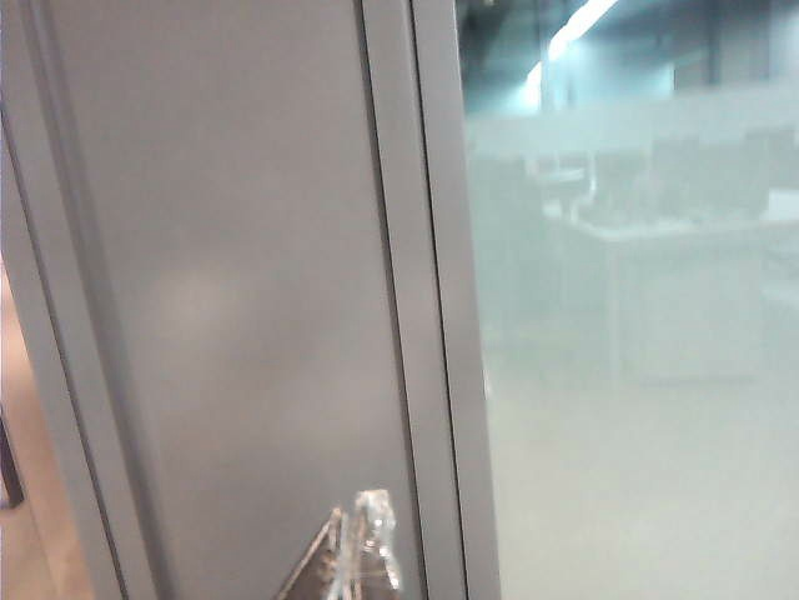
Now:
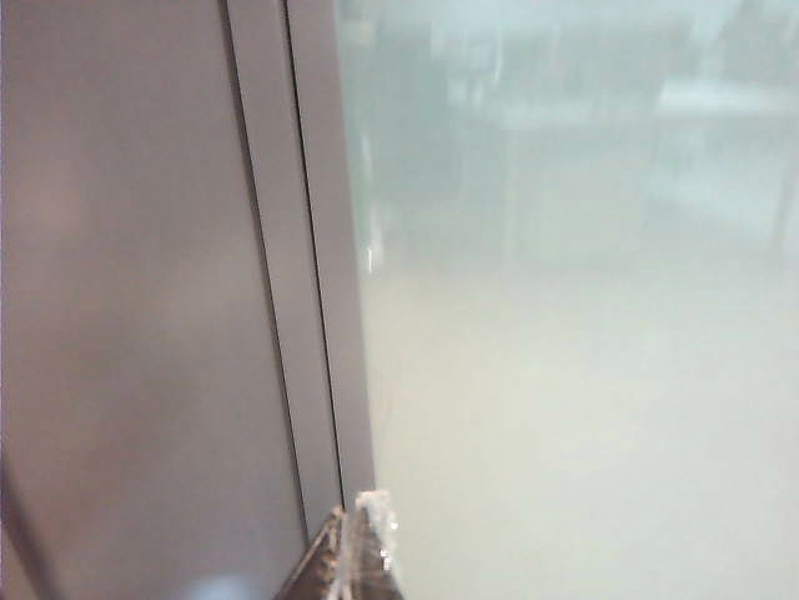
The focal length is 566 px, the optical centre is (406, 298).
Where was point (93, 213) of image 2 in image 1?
[272, 391]
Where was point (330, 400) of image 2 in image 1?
[460, 556]
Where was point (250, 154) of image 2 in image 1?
[398, 344]
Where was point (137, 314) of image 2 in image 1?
[299, 473]
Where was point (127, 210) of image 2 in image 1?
[299, 389]
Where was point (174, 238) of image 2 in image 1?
[333, 410]
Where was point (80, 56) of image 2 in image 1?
[273, 275]
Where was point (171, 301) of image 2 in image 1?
[327, 463]
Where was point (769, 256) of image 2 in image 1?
out of view
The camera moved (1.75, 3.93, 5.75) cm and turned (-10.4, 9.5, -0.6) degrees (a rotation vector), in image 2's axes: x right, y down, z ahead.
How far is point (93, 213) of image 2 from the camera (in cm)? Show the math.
Match in image 1: (272, 391)
Lens distortion: small
With the camera's turn undone = (272, 391) rotated by (10.4, -9.5, 0.6) degrees = (170, 287)
Disparity in x = 170 − 93 = 77 px
Pixels from centre = 170 − 406 = -236 px
Depth = (focal length × move right − pixels from centre × move ahead) ÷ disparity = (566 × 1.75 − (-236) × 5.75) ÷ 77 = (990.5 − (-1357)) ÷ 77 = 2347.5 ÷ 77 = 30.5 cm
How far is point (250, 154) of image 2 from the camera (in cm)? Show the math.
Match in image 1: (398, 344)
Lens distortion: small
With the camera's turn undone = (398, 344) rotated by (10.4, -9.5, 0.6) degrees = (303, 240)
Disparity in y = 240 − 154 = 86 px
Pixels from centre = 240 − 298 = -58 px
Depth = (focal length × move down − pixels from centre × move ahead) ÷ disparity = (566 × 3.93 − (-58) × 5.75) ÷ 86 = (2224.38 − (-333.5)) ÷ 86 = 2557.88 ÷ 86 = 29.7 cm
